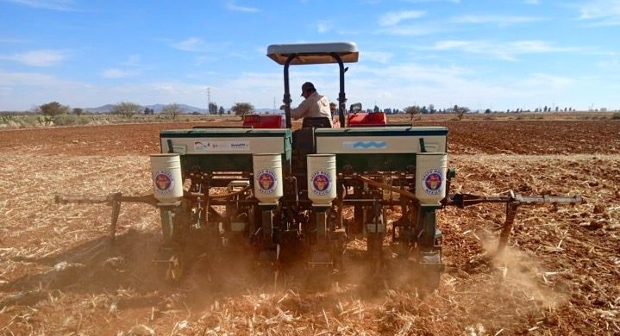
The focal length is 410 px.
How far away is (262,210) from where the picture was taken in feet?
15.2

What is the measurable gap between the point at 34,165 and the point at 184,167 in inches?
504

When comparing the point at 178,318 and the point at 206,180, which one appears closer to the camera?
the point at 178,318

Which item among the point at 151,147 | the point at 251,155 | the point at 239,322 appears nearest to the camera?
the point at 239,322

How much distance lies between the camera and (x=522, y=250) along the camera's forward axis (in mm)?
5773

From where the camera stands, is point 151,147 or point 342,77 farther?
point 151,147

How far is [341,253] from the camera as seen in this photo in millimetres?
4973

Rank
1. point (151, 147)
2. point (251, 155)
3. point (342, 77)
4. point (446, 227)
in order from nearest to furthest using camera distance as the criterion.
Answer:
1. point (251, 155)
2. point (342, 77)
3. point (446, 227)
4. point (151, 147)

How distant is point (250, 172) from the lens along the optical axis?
507 centimetres

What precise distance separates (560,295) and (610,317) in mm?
485

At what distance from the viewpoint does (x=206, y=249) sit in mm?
5215

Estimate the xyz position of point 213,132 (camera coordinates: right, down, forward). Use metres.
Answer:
(-1.14, -0.42, 4.77)

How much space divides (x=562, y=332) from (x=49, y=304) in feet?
16.7

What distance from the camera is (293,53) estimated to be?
17.9 feet

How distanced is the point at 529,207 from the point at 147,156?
1545 cm

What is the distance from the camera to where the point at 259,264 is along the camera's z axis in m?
5.01

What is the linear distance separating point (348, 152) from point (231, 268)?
208 centimetres

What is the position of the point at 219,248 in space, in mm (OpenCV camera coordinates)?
(-1148, 1022, 5137)

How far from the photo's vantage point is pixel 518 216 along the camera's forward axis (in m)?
7.31

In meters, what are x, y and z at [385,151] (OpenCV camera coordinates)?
(0.86, -0.19, 4.67)

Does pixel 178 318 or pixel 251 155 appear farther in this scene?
pixel 251 155

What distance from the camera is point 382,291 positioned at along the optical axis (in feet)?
14.7

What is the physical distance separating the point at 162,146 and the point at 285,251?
2.05m
